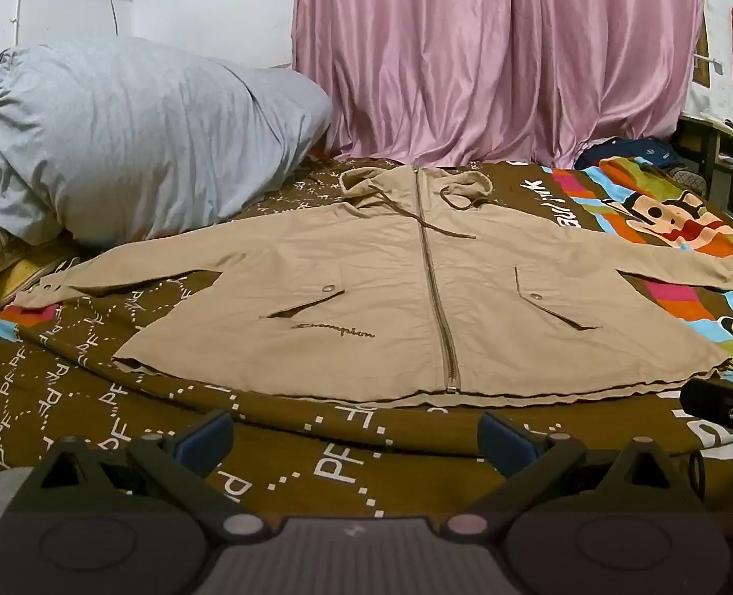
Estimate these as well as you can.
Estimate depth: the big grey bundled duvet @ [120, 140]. 54.9 cm
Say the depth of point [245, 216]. 77.1 cm
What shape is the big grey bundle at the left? Rounded and bulging
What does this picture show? A beige hooded jacket is spread out on a bed with a brown patterned cover, with a grey bundle and a pink curtain behind it and dark gripper parts in front.
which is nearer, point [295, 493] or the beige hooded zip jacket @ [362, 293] point [295, 493]
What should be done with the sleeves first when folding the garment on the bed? Fold them in across the body
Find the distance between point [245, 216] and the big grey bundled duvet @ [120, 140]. 31.5 cm
